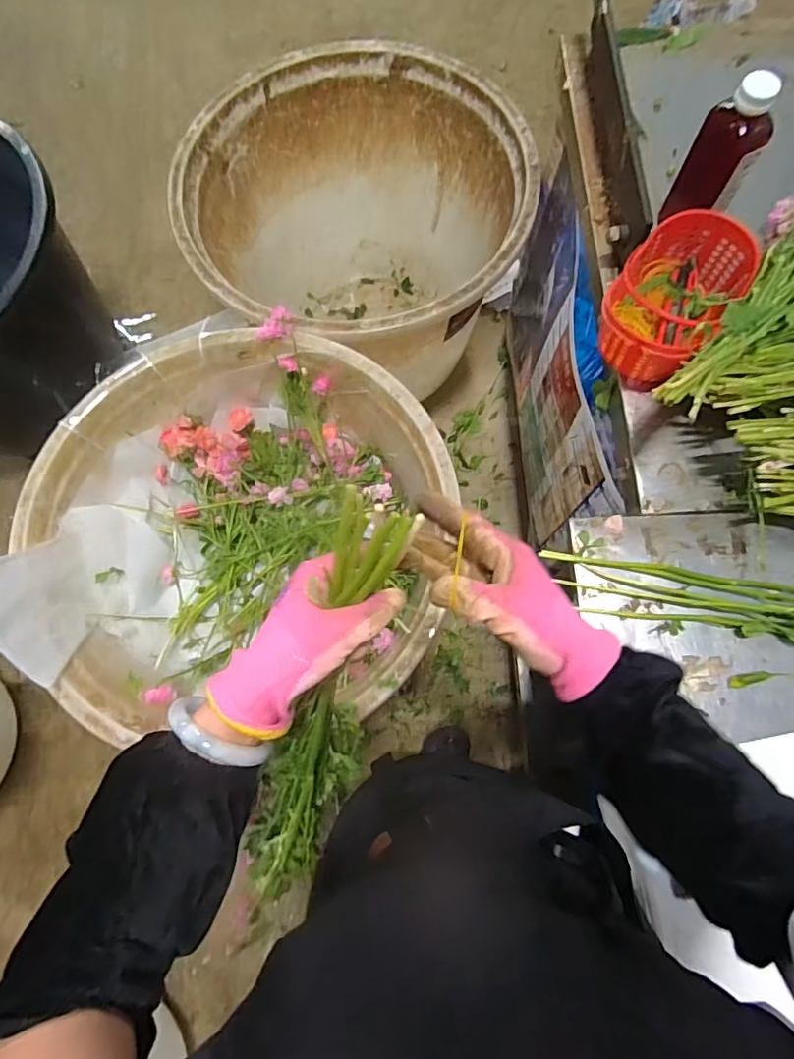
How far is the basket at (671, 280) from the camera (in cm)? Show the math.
Edge pixels: (731, 218), (613, 372)
Real size ≈ 24.1 cm
Size in the image = √((731 − 613)² + (372 − 218)²) = 194 px
Focal length ≈ 550 px
Depth = focal length × real size ÷ size in the image = 550 × 24.1 ÷ 194 = 68.3 cm
